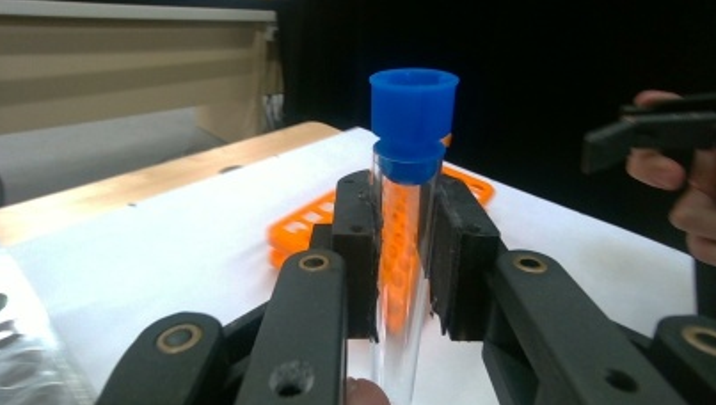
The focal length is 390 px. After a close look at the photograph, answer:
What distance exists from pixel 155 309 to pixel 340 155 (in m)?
0.343

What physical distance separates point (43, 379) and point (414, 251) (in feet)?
0.565

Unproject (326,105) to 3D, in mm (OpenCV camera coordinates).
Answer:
(-128, -392, 1557)

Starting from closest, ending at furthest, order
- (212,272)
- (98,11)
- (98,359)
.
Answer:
(98,359) → (212,272) → (98,11)

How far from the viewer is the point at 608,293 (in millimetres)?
377

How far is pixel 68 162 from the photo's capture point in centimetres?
175.8

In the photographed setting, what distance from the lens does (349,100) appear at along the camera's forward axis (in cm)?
151.1

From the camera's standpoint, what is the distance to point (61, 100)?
129.8 centimetres

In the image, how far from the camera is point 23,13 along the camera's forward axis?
109.3cm

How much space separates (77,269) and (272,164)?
25.7 cm

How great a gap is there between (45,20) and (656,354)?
1.611m

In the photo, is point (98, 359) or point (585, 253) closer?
point (98, 359)

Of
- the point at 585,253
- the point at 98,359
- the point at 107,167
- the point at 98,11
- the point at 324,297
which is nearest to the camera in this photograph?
the point at 324,297

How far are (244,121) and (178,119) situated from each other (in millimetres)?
646

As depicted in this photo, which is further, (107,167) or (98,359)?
(107,167)

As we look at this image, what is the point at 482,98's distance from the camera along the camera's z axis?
115.1 centimetres

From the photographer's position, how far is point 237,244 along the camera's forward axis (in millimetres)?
366

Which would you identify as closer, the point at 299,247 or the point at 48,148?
the point at 299,247

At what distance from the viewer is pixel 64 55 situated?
1.251 m

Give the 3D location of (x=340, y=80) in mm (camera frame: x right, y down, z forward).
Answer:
(-69, -476, 1503)

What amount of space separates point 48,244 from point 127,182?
15.2 centimetres

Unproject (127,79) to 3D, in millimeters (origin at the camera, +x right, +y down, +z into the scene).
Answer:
(-863, -463, 1430)

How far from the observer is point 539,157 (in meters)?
1.080
